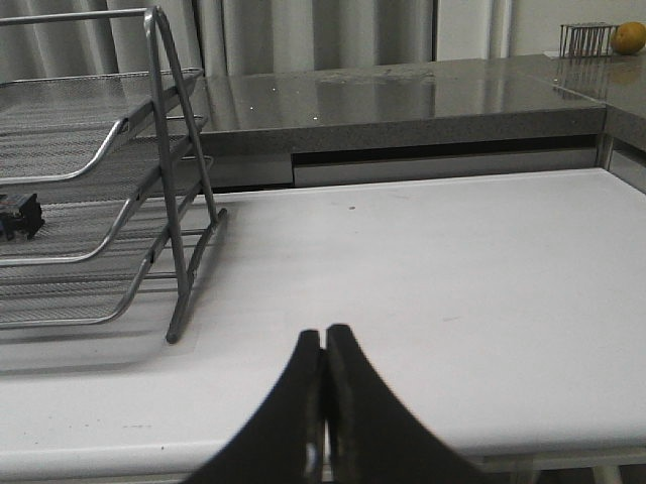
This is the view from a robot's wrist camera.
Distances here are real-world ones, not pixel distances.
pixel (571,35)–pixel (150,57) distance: 43.9 inches.
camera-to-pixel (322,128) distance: 28.9 inches.
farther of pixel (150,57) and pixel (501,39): Pixel (501,39).
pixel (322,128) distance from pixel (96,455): 20.5 inches.
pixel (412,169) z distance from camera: 30.3 inches.
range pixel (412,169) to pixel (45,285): 20.4 inches.
